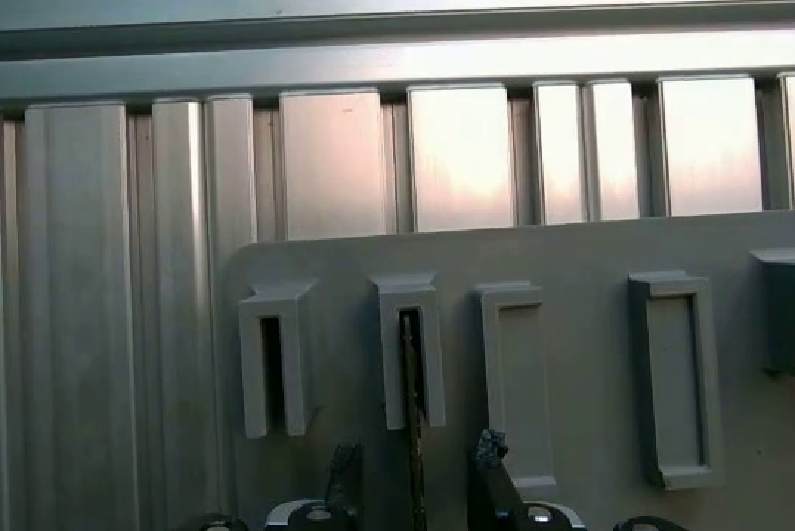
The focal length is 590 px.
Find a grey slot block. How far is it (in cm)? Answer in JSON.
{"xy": [674, 326], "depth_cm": 16.6}
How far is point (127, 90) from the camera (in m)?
0.181
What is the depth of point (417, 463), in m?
0.159
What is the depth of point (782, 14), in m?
0.187
